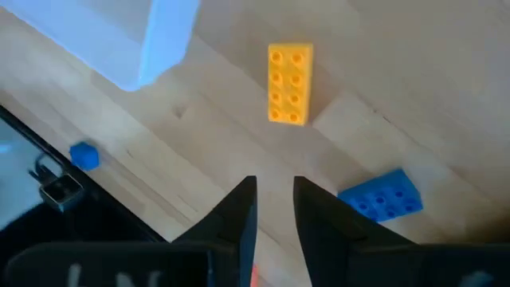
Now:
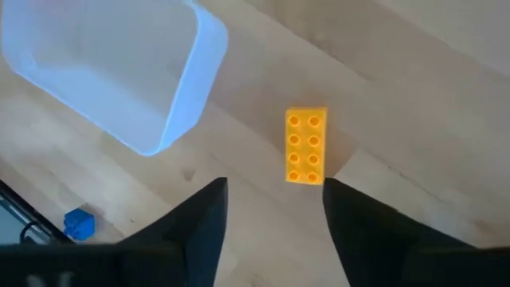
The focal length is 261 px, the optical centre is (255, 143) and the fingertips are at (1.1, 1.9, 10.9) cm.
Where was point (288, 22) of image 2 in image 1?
out of view
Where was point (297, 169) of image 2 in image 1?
[279, 108]
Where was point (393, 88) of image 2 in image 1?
[382, 22]
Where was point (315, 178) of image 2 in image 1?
[296, 118]
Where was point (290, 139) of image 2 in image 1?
[272, 76]
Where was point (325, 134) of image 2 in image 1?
[309, 73]
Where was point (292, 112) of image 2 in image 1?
[274, 47]
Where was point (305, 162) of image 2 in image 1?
[287, 101]
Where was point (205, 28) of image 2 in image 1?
out of view
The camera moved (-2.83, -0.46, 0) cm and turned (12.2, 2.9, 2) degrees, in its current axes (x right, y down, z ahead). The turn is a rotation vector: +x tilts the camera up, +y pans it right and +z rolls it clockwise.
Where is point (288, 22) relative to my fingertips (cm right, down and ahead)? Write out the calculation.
Match in image 1: out of view, so can't triangulate
Depth ≈ 21.7 cm
Right of the camera = (x - centre x) * depth / focal length = (288 - 255) * 21.7 / 261 = 2.7 cm
Down from the camera = (y - centre y) * depth / focal length = (22 - 143) * 21.7 / 261 = -10.1 cm
From the fingertips = (right, down, depth) - fingertips = (2.7, -10.1, 21.7) - (1.1, 1.9, 10.9) = (1.6, -12.0, 10.8) cm
Between the fingers? no
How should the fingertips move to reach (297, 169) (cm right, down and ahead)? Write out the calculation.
Match in image 1: (279, 108)
Lens distortion: small
Without the rotation = (279, 108) rotated by (-12.2, -2.9, -2) degrees = (265, 163)
Disparity in x = 265 - 297 = -32 px
Pixels from centre = 265 - 255 = 10 px
Depth = (focal length * move right - pixels from centre * move ahead) / disparity = (261 * (-2.83) - 10 * 0) / (-32) = (-738.63 - 0) / (-32) = -738.63 / (-32) = 23.1 cm
Right of the camera = (x - centre x) * depth / focal length = (297 - 255) * 23.1 / 261 = 3.7 cm
Down from the camera = (y - centre y) * depth / focal length = (169 - 143) * 23.1 / 261 = 2.3 cm
From the fingertips = (right, down, depth) - fingertips = (3.7, 2.3, 23.1) - (1.1, 1.9, 10.9) = (2.6, 0.4, 12.2) cm
Between the fingers? no
